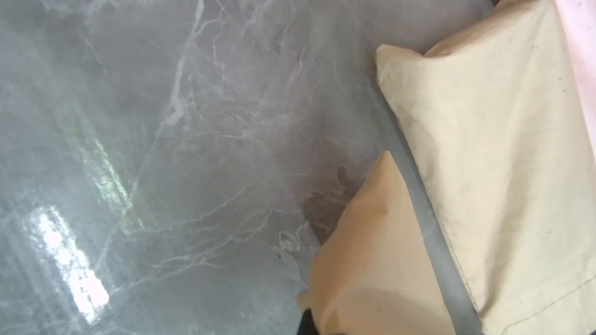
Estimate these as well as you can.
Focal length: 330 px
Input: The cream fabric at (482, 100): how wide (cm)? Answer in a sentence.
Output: The span of the cream fabric at (482, 100) from edge to edge is 7.1 cm.
